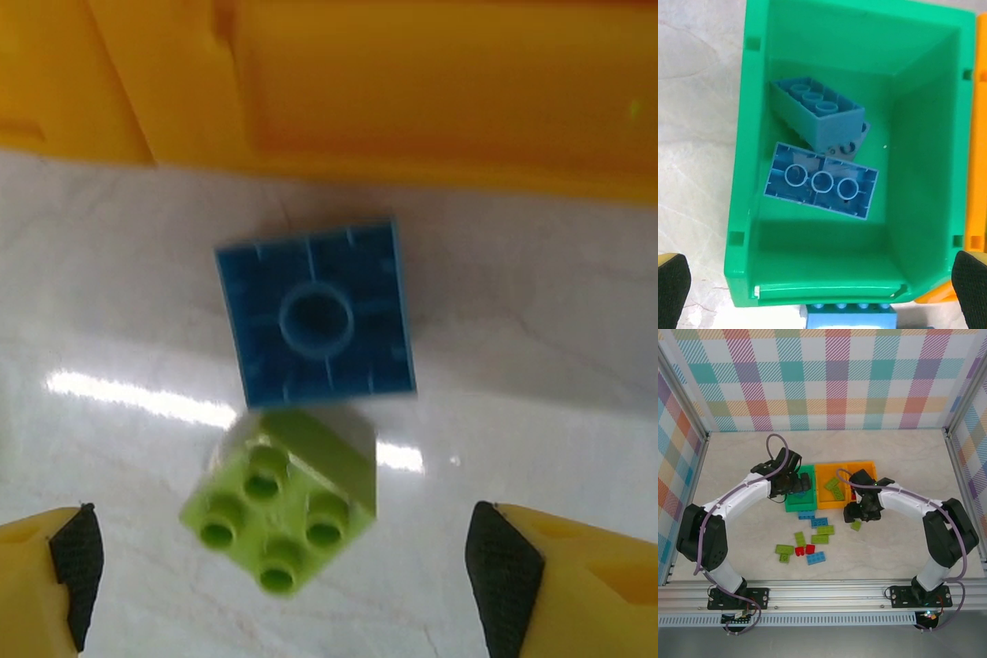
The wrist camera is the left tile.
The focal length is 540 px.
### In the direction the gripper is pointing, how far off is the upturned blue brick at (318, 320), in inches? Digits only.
0.9

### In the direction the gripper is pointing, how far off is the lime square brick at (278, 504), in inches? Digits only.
0.6

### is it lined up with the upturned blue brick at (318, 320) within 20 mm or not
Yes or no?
No.

